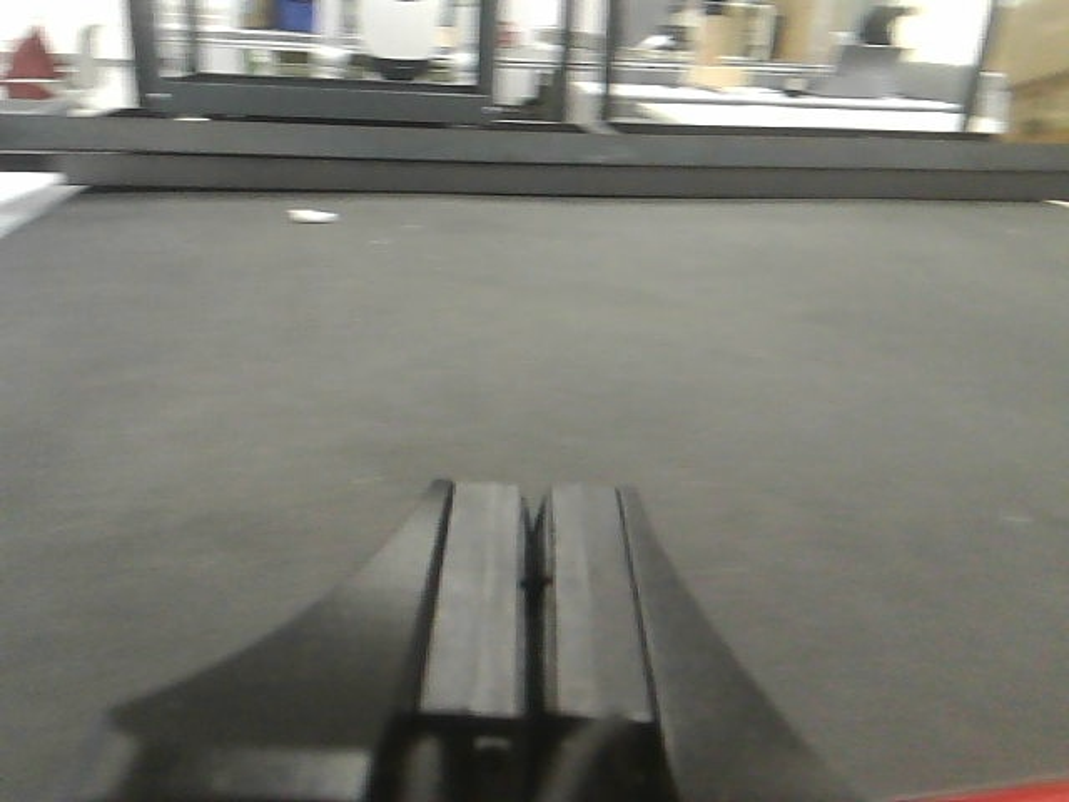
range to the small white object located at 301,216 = 849 mm
